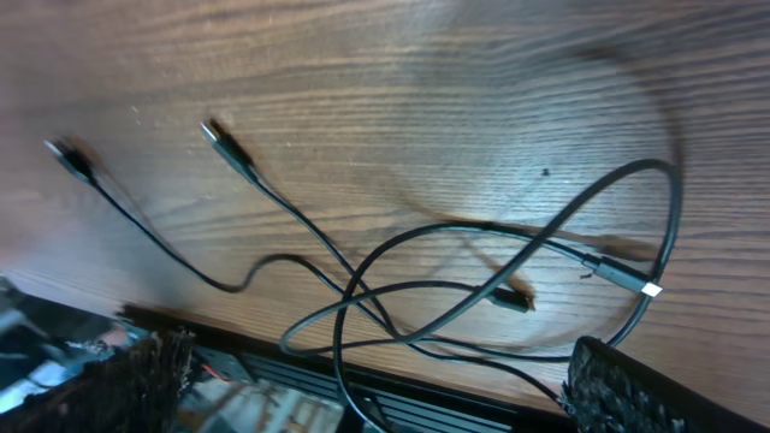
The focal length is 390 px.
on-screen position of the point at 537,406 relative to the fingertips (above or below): below
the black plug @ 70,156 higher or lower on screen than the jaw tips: higher
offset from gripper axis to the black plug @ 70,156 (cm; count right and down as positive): [-27.7, 2.4]
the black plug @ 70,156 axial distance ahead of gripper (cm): 25.8
